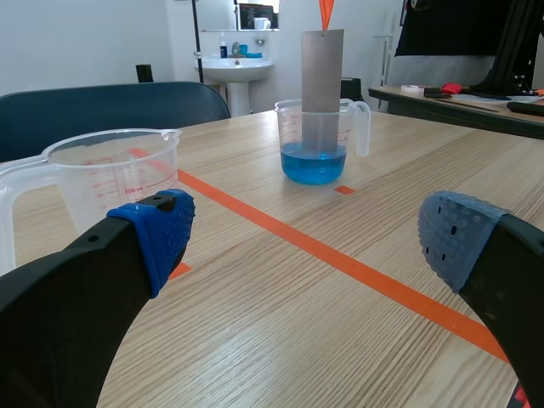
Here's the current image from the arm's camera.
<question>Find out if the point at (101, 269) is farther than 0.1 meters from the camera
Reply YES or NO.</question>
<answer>NO</answer>
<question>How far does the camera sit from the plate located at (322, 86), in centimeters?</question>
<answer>35.2 centimeters</answer>
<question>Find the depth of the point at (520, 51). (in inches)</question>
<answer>33.9 inches</answer>
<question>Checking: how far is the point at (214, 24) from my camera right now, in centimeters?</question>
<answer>233.8 centimeters</answer>
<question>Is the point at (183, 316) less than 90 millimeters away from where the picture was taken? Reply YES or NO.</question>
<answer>NO</answer>
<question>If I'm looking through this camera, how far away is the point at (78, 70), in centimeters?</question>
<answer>195.9 centimeters</answer>
